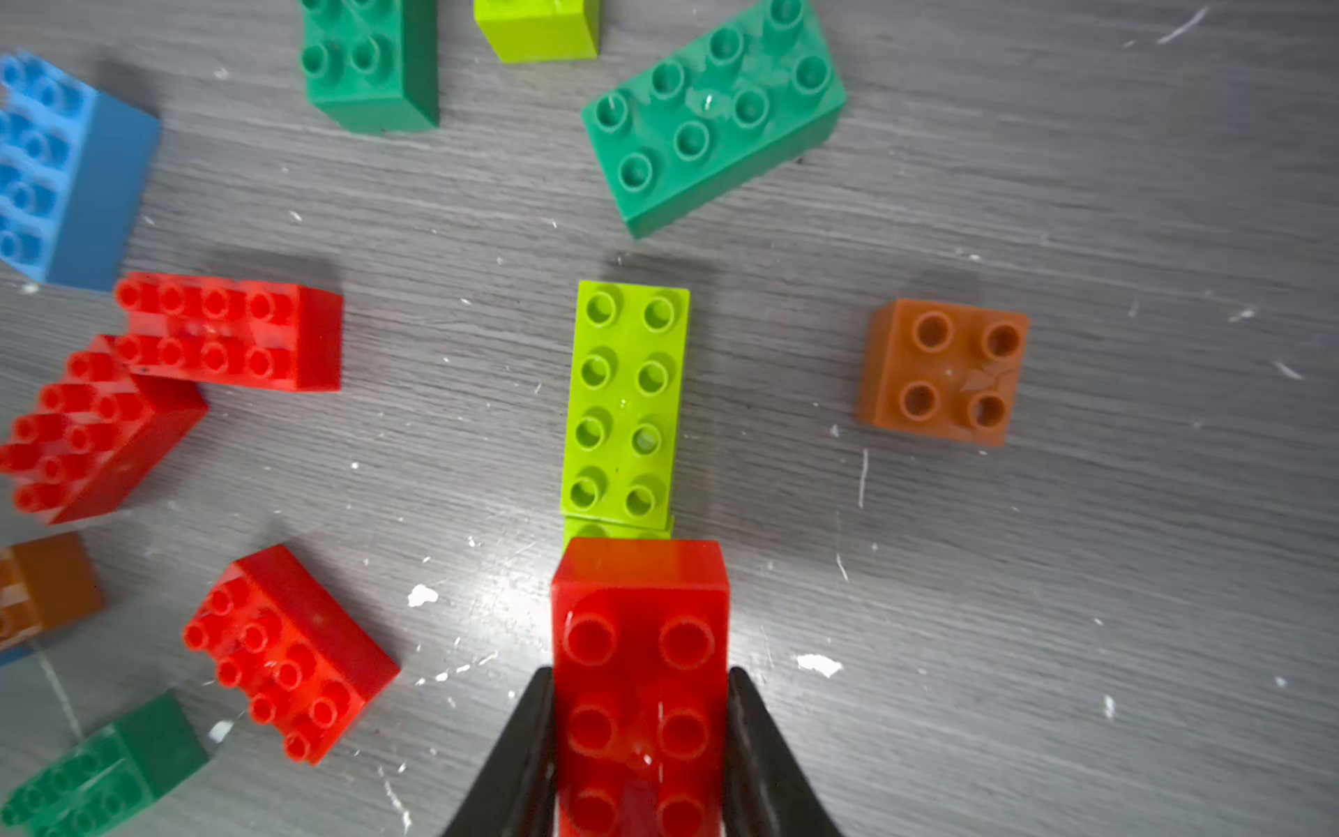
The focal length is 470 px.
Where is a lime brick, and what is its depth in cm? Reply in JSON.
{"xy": [621, 437], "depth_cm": 13.3}
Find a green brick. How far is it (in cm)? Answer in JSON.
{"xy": [741, 100], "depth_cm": 11.9}
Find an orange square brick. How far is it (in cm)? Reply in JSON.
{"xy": [941, 353], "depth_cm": 12.0}
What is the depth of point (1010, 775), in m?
0.141
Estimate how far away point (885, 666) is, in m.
0.145
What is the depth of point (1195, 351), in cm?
12.6
